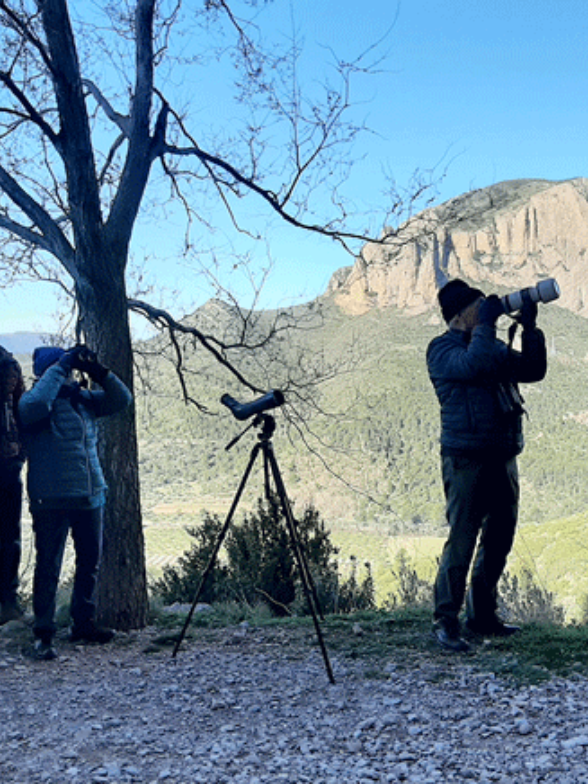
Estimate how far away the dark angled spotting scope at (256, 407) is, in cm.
476.2
